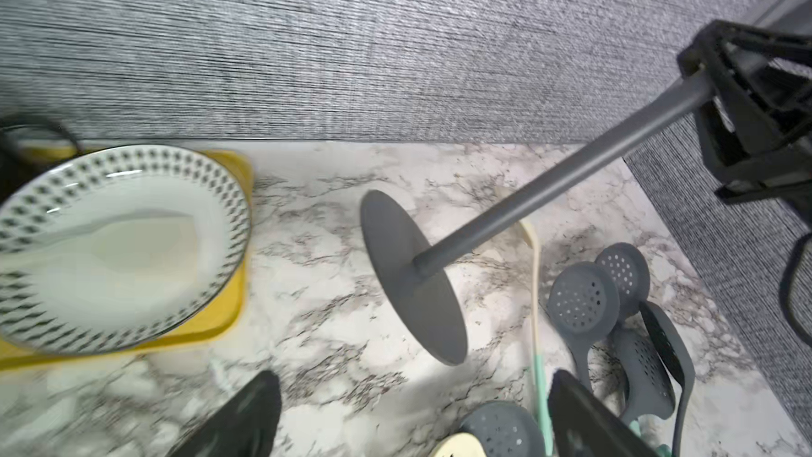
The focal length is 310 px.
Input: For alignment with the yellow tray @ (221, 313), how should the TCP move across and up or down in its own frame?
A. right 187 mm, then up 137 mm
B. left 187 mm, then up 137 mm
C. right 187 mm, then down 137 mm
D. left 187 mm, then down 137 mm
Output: D
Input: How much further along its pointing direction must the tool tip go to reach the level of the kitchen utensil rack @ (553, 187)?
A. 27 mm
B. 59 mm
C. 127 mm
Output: C
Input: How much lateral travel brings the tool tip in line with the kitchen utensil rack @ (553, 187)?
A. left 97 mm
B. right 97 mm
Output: B
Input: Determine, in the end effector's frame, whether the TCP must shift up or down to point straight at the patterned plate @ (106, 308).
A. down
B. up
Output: A
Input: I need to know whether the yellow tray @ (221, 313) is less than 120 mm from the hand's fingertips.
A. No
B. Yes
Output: A
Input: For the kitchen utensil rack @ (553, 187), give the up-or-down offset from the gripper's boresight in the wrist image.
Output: Up 8 mm
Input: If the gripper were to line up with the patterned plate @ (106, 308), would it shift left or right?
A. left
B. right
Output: A
